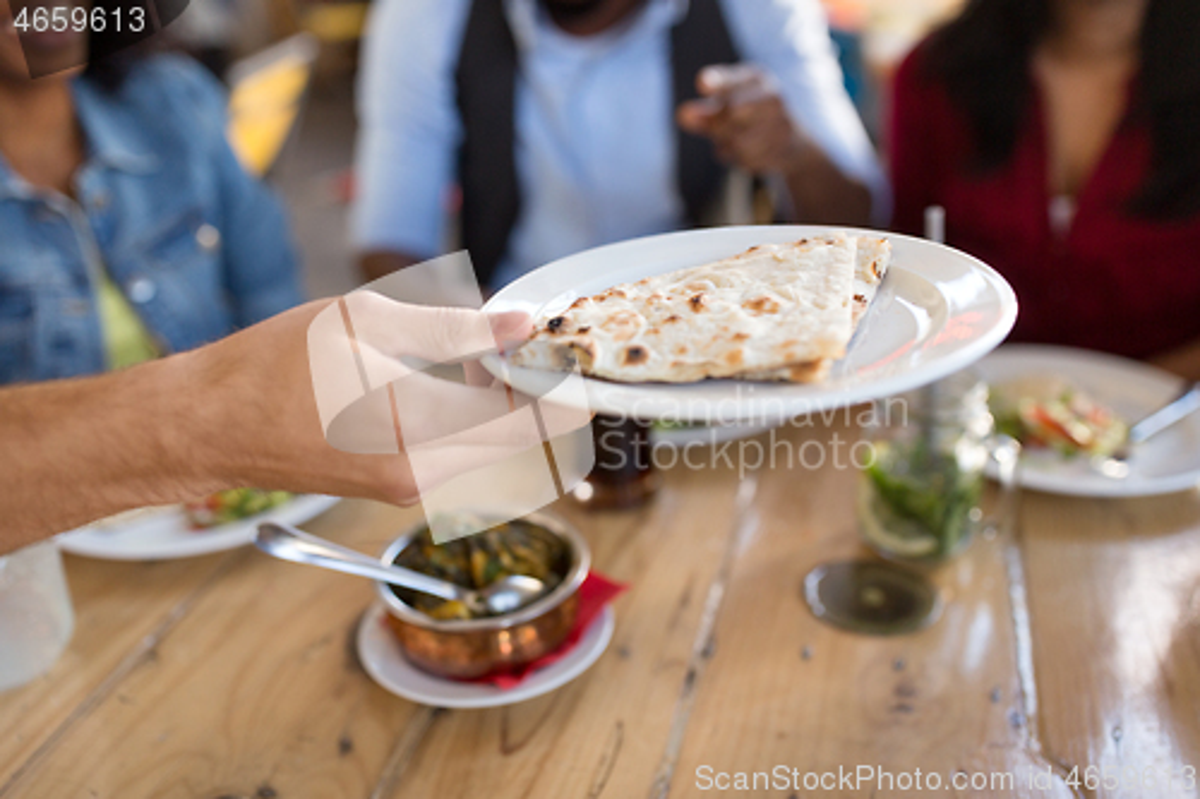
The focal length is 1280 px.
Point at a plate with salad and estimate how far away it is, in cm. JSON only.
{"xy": [193, 526], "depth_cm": 94.9}
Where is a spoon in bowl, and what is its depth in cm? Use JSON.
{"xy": [394, 574], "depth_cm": 76.2}
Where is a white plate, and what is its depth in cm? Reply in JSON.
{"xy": [874, 365], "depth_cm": 65.7}
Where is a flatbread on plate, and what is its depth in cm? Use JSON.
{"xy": [718, 317], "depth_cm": 72.1}
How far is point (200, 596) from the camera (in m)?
0.896
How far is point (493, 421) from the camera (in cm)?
69.6
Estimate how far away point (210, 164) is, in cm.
142.3
